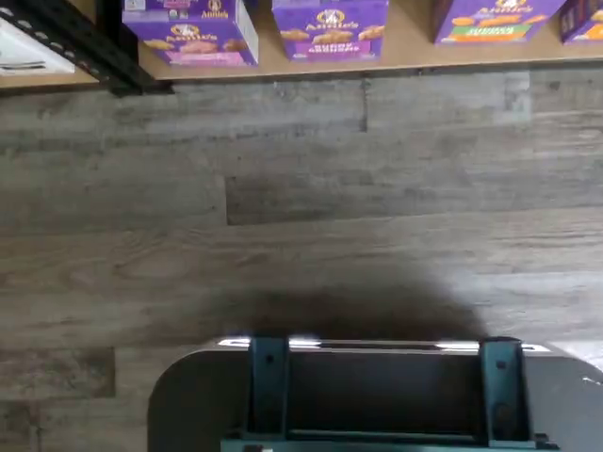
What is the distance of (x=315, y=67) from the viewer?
876mm

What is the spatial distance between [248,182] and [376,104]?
0.248 m

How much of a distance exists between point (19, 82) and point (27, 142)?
116 mm

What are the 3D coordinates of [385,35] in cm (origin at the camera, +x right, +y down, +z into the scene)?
(11.6, -30.5, 86.8)

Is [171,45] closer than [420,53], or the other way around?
[171,45]

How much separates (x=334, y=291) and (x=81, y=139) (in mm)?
500

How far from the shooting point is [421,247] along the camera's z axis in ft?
3.020

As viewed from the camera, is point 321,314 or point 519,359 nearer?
point 519,359

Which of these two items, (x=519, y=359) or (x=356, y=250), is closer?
(x=519, y=359)

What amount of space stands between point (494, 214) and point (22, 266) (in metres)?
0.792

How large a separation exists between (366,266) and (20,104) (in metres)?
0.655

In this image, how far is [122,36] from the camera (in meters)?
0.842

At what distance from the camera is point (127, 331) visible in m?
0.956

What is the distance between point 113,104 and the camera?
0.970 m

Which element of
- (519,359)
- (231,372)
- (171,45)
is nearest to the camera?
(519,359)

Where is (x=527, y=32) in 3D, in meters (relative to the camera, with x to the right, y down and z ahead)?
(0.306, -0.286, 0.805)

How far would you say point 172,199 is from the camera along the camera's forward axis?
95.7 centimetres

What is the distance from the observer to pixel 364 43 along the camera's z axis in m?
0.797

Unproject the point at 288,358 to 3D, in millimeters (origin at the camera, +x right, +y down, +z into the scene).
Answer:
(-22, 127, 589)

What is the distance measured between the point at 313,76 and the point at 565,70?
405 mm

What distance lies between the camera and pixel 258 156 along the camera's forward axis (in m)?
0.947

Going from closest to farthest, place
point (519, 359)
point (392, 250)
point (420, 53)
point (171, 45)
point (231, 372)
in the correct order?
1. point (519, 359)
2. point (231, 372)
3. point (171, 45)
4. point (420, 53)
5. point (392, 250)

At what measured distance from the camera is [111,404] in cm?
95.5
